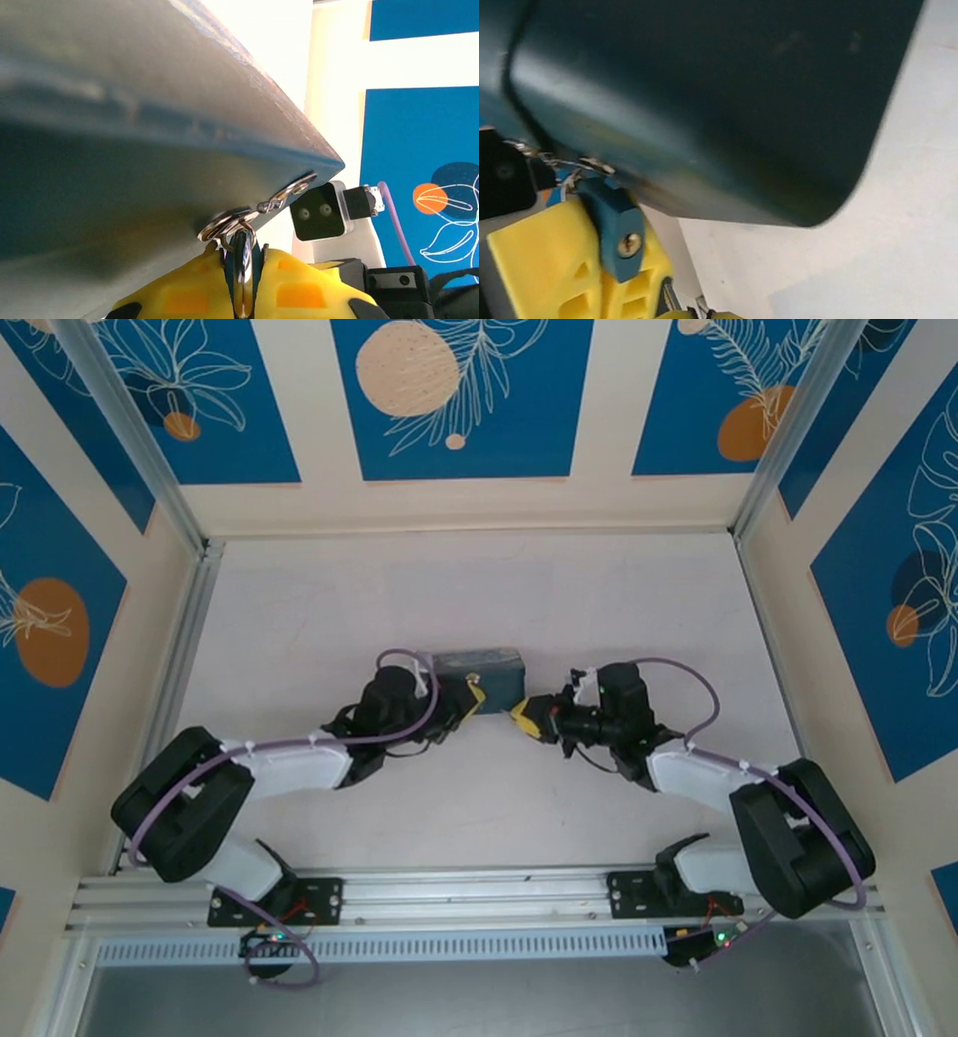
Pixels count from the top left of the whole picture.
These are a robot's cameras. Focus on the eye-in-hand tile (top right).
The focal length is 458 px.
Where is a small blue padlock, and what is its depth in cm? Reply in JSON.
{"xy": [612, 224], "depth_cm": 13.1}
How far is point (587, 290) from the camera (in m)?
0.14
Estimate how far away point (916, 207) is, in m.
0.18
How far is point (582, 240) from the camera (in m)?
0.13
